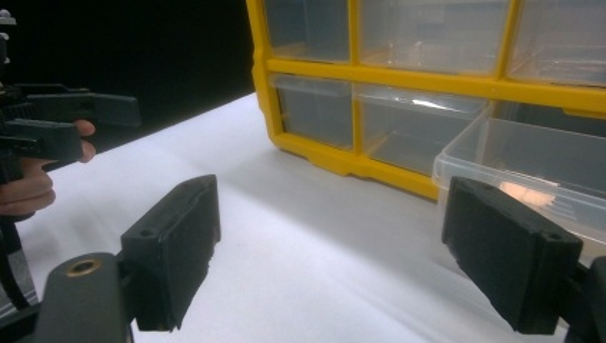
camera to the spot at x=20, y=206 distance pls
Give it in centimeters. 26.9 cm
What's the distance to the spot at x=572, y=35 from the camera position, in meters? 0.177 m
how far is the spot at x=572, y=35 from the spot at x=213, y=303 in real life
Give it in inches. 11.3 in
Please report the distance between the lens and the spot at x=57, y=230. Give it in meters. 0.324 m
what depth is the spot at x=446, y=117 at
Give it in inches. 10.0 in
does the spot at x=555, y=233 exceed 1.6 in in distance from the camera yep
